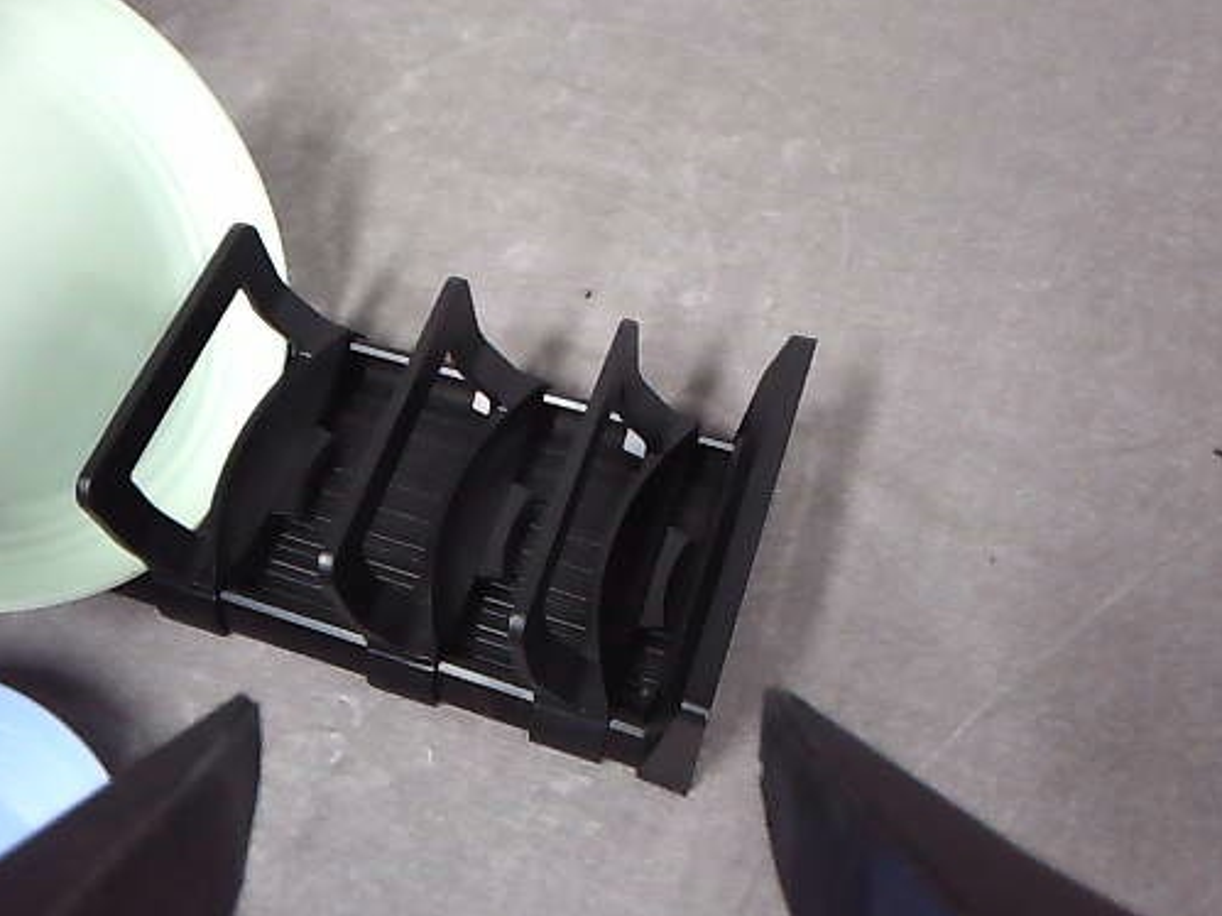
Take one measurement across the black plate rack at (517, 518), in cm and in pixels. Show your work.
Physical span: about 18.3 cm
Edge pixels: (130, 390), (750, 566)
Span in pixels = sqrt((750 - 130)^2 + (566 - 390)^2) = 644 px
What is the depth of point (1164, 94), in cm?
45.5
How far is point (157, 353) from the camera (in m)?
0.328
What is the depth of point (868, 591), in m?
0.362
